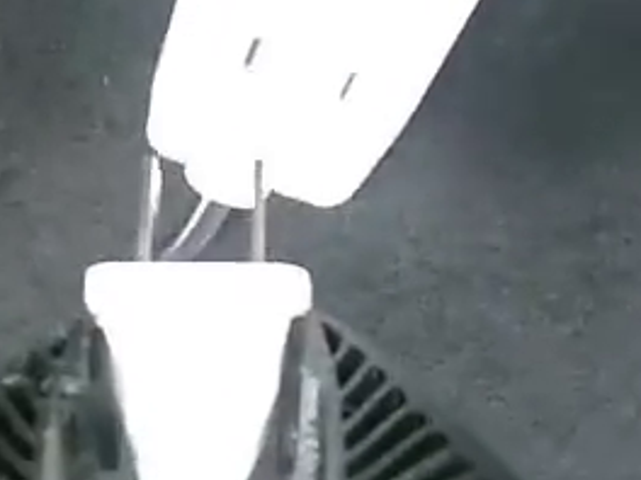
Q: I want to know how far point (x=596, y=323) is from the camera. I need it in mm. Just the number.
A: 182
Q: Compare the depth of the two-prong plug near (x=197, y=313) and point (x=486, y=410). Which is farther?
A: point (x=486, y=410)
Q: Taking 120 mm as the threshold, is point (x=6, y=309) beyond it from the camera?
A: Yes
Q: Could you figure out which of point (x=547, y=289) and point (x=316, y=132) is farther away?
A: point (x=547, y=289)
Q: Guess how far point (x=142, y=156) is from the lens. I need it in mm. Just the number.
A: 159
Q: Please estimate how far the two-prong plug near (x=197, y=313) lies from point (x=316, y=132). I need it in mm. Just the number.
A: 27
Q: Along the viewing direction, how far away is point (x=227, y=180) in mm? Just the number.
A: 141
